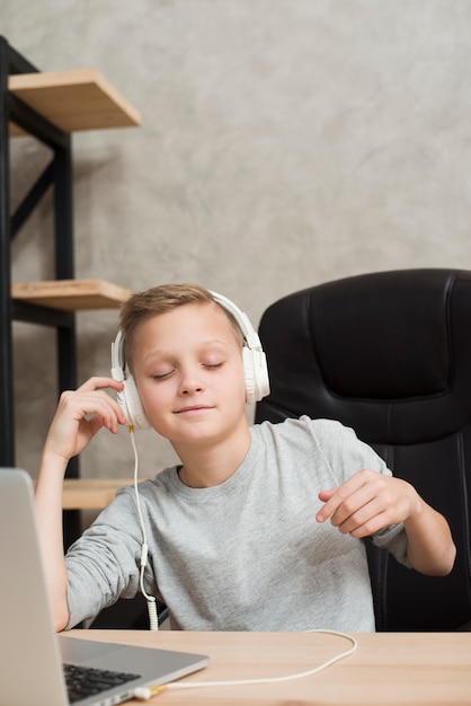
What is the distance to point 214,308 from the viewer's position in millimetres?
1346

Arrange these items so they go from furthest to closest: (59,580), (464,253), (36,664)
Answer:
(464,253) → (59,580) → (36,664)

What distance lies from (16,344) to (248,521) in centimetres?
156

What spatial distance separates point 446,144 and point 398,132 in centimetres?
14

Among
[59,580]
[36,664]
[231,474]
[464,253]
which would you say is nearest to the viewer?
[36,664]

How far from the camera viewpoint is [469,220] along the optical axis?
2.29m

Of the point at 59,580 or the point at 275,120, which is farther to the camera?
the point at 275,120

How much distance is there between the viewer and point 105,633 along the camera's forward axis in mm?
1009

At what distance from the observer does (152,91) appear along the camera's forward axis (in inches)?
100

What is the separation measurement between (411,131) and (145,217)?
80 cm

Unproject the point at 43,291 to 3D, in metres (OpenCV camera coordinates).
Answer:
(-0.49, -0.16, 2.20)

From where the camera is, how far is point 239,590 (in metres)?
1.22

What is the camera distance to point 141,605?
1283 millimetres

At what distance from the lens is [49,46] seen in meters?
2.64

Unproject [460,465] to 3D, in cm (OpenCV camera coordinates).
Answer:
(38, 19, 146)

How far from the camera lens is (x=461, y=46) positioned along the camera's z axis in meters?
2.32

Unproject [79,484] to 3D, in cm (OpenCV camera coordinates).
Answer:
(-42, 35, 230)

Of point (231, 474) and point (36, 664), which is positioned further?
point (231, 474)

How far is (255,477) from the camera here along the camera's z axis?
131cm

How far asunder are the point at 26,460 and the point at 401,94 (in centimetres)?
152

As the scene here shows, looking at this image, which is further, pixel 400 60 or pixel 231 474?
pixel 400 60

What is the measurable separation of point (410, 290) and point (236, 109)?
116 cm

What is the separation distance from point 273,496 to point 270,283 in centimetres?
122
